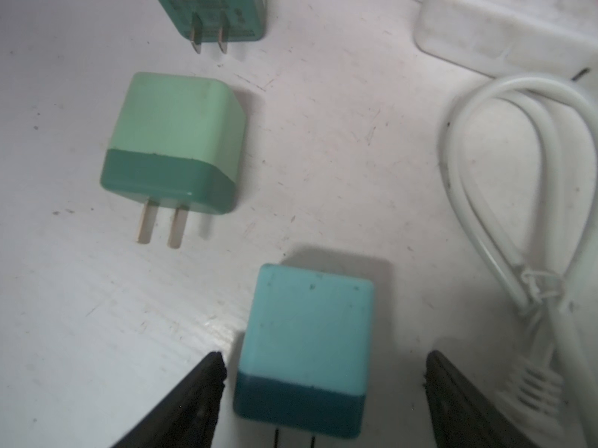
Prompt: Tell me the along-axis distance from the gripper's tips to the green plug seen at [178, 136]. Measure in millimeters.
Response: 33 mm

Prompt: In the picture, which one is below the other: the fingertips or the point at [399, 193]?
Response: the fingertips

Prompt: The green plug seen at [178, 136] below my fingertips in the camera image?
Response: no

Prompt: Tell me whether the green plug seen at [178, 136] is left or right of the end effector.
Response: left

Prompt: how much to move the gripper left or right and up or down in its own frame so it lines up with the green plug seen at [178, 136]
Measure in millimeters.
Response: 52 mm left; 72 mm up

